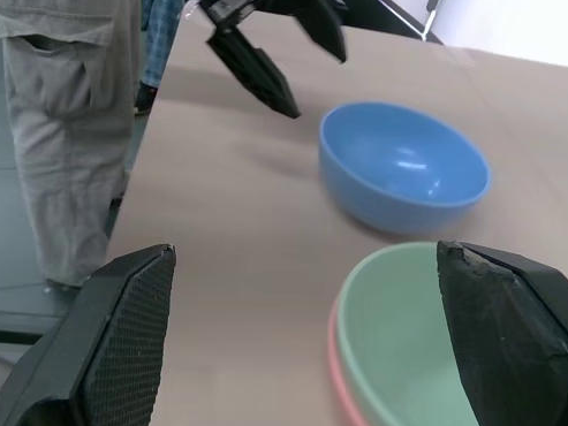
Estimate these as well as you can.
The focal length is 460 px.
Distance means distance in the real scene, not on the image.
- Find the distance between pixel 316,30 and pixel 471,403.
- 315 mm.
- Find the distance between pixel 470,320 and pixel 43,0.
- 756 mm.
- Find the distance between pixel 565,213 and pixel 459,278.
- 383 mm.
- farther from camera: pixel 43,0 or pixel 459,278?
- Pixel 43,0.
- What is the distance between the camera and pixel 471,403?
- 84 mm.
- Which has the lower depth value, pixel 316,30 or pixel 21,96?
- Pixel 316,30.
- Please report the distance between the lens and pixel 565,213.
- 408 mm.
- Less than 100 mm between the lens and pixel 470,320? Answer yes or no.
- Yes.
